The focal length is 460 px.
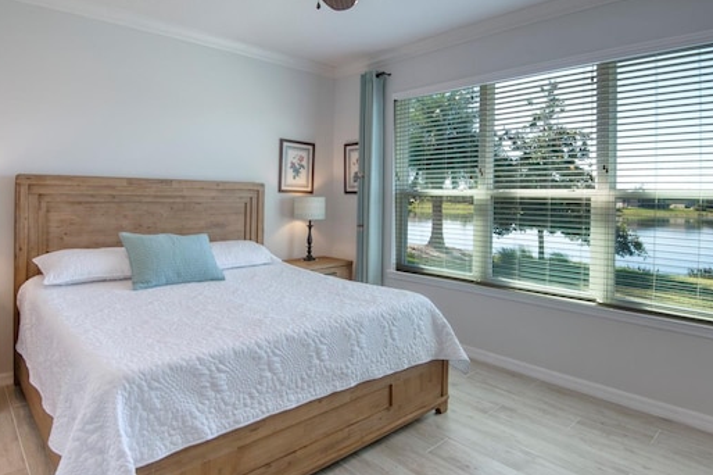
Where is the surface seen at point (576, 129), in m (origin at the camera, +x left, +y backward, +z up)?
(-1.45, -3.14, 0.71)

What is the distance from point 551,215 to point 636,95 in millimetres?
881

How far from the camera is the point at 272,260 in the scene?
3.77 metres

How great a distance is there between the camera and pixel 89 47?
3.19m

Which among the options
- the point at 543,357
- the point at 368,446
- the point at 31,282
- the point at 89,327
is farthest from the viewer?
the point at 543,357

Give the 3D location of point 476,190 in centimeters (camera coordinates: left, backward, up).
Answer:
(-94, -370, 36)

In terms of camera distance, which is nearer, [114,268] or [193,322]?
[193,322]

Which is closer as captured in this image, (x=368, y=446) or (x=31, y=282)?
(x=368, y=446)

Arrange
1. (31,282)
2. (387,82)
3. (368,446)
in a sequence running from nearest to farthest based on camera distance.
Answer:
(368,446)
(31,282)
(387,82)

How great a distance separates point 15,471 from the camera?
202cm

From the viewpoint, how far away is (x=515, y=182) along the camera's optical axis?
3464 mm

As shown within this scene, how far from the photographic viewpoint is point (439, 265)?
4.03 metres

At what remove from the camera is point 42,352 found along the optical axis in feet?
6.87

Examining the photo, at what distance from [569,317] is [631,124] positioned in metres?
1.28

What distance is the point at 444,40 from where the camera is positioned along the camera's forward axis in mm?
3766

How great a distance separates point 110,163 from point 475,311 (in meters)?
3.00

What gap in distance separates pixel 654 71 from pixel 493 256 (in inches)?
61.3

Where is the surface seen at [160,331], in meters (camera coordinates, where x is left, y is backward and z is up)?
(0.83, -1.92, -0.39)

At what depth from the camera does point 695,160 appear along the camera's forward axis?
8.84 ft

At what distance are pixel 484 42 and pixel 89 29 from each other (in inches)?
113

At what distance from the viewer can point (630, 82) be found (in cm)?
293

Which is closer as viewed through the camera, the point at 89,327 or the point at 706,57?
the point at 89,327

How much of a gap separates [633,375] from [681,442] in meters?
0.47
